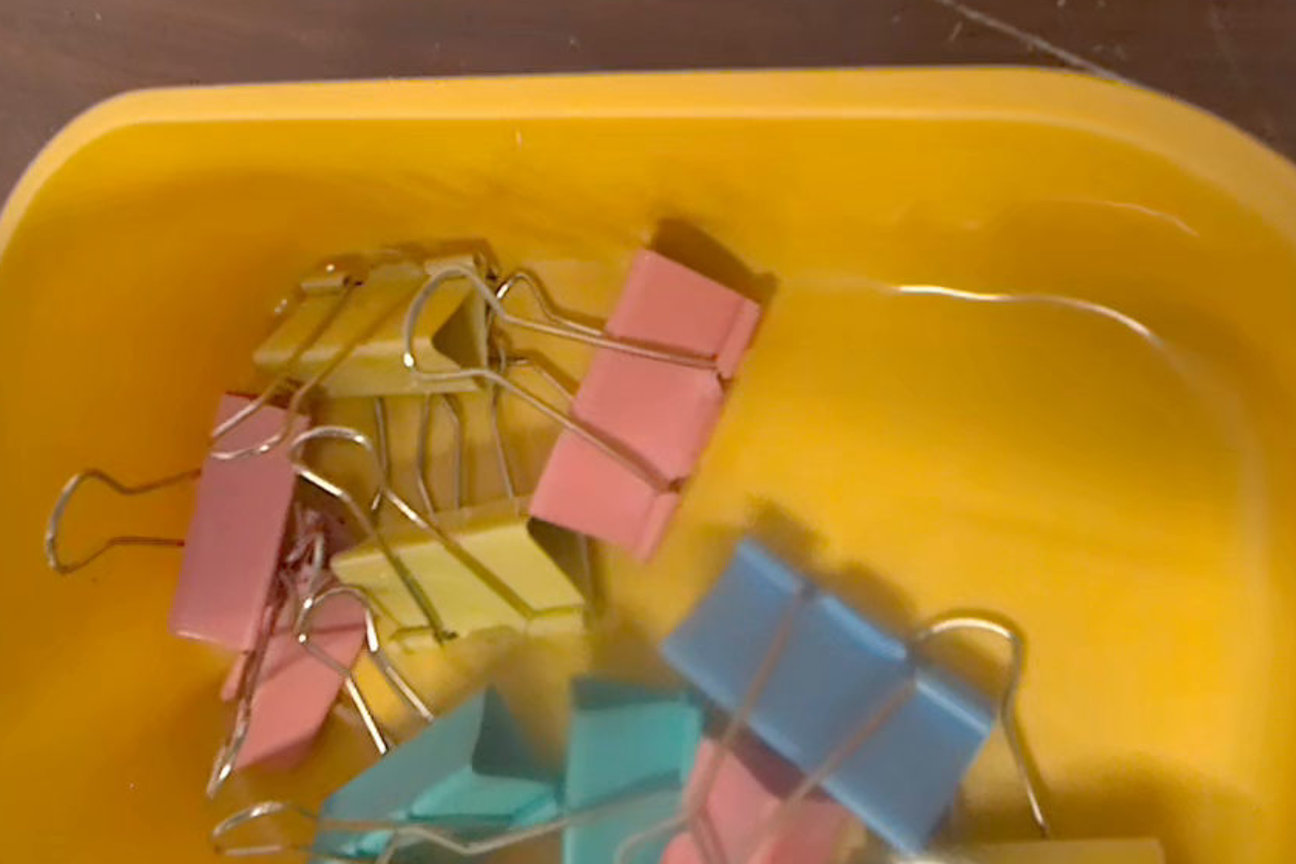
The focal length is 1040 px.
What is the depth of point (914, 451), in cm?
18.4
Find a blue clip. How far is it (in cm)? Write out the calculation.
Position in the image: (847, 667)
Endpoints: (785, 758), (878, 627)
Apparent span = √((878 - 785)² + (758 - 627)²) = 161 px
Physical span ≈ 2.6 cm
Depth = focal length · physical span / apparent span = 1040 · 2.6 / 161 = 16.8 cm
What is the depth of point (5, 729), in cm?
21.7
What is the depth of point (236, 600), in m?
0.231
